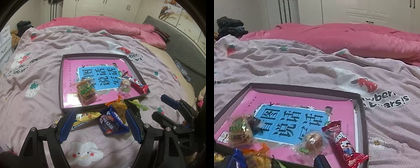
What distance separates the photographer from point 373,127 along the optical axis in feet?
1.04

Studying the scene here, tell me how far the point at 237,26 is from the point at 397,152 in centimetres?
236.4

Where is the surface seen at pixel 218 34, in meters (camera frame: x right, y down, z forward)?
(-1.152, -0.686, 1.591)

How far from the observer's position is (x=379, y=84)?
0.47m

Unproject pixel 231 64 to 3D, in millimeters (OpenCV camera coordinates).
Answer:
(-344, -94, 576)

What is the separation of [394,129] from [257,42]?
0.69 meters

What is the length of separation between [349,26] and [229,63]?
3.455 feet

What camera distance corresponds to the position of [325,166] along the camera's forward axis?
0.10 meters

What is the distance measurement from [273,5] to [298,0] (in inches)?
36.93

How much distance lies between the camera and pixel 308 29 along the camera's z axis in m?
0.90

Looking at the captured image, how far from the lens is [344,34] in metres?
0.83

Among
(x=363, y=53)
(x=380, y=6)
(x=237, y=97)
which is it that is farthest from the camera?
(x=380, y=6)

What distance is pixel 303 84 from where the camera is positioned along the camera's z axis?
0.47 meters

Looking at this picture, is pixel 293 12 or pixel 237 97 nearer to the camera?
pixel 237 97

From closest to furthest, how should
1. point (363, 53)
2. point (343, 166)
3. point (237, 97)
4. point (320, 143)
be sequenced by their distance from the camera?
point (343, 166) → point (320, 143) → point (237, 97) → point (363, 53)

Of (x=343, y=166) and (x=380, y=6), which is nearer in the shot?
(x=343, y=166)

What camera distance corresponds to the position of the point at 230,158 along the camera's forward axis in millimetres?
88

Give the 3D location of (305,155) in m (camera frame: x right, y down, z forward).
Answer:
(-0.015, 0.106, 0.218)

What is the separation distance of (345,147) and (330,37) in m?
0.64

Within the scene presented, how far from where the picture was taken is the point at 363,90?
1.427 ft

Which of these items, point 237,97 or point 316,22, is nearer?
point 237,97

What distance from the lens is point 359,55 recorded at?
748mm

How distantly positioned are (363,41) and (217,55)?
29.50 inches
